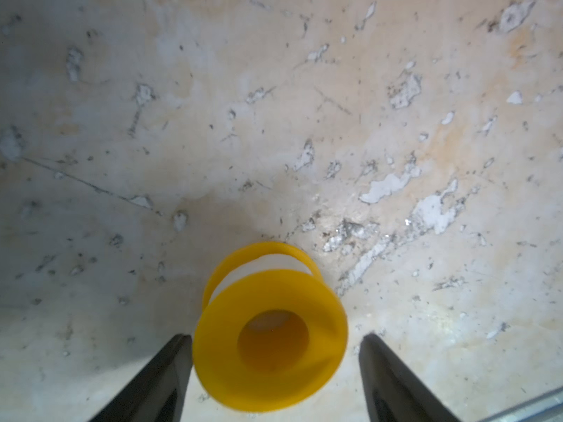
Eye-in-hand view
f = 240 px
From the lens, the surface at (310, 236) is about 10.7 cm away.
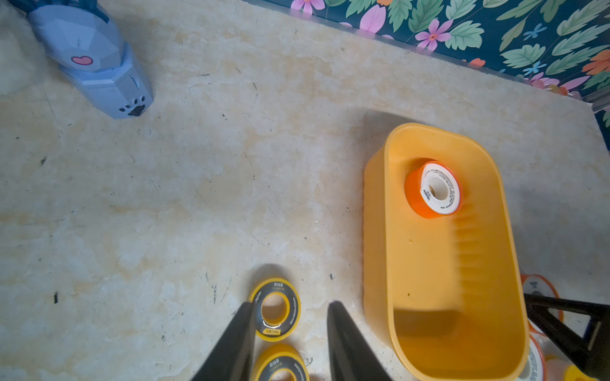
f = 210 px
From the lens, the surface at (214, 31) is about 30.0 cm away.
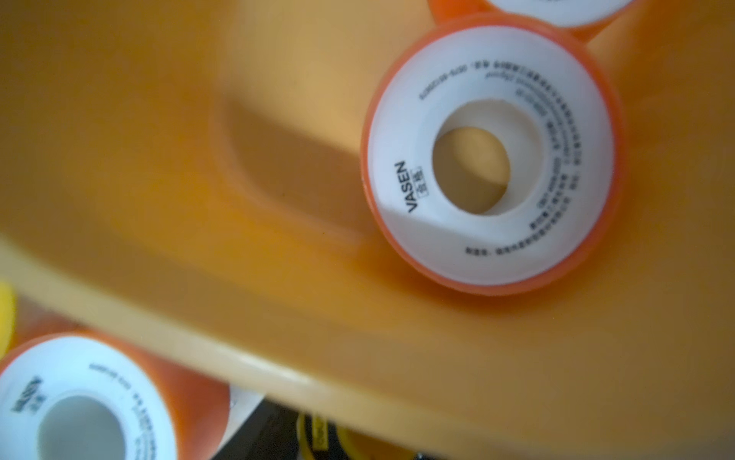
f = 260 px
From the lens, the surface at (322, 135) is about 9.5 cm away.
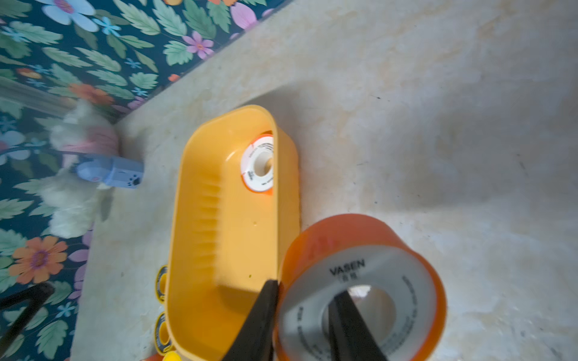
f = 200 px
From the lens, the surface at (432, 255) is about 17.5 cm away.
